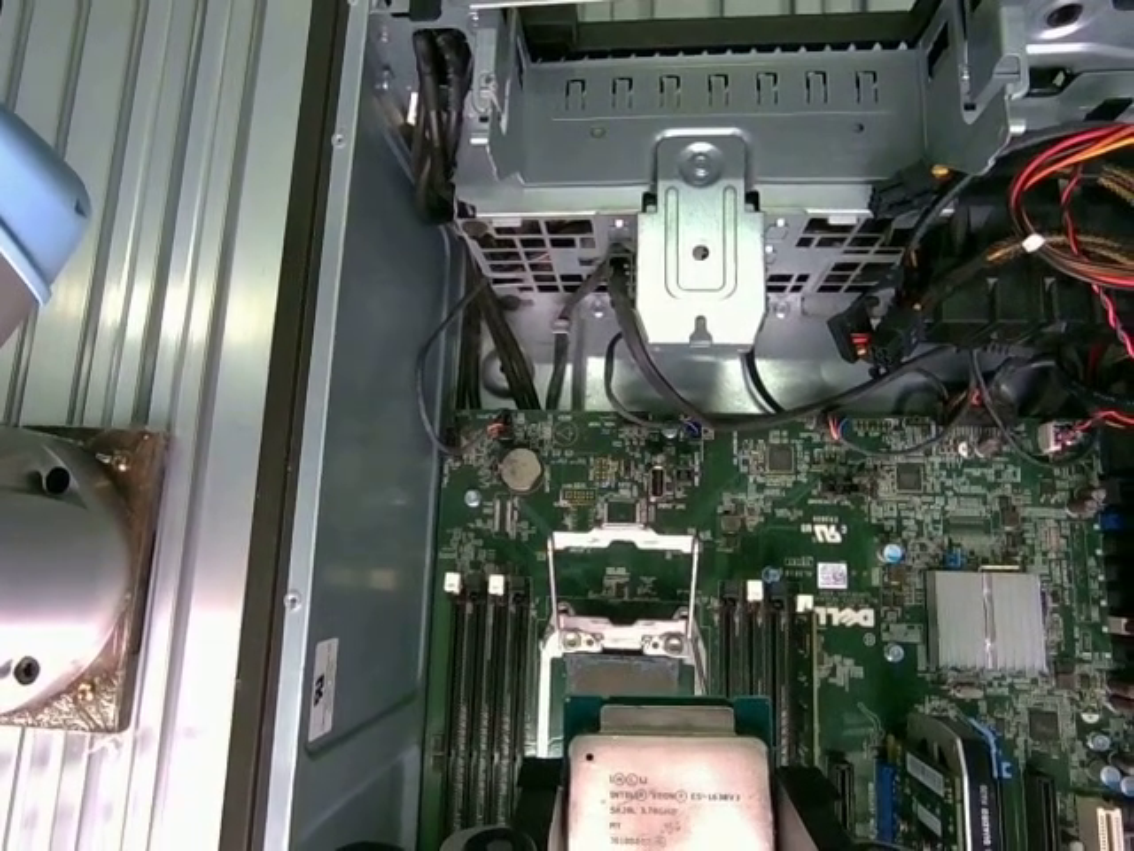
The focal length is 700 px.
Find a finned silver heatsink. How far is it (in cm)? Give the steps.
Pixel: (986, 616)
Opposite edges: (931, 622), (1042, 622)
Size in the image = 1042 - 931 = 111 px
Physical size: about 4.5 cm
Depth = focal length * physical size / size in the image = 700 * 4.5 / 111 = 28.4 cm
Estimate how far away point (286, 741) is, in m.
0.184
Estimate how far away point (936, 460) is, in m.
0.322
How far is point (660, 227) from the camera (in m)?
0.268
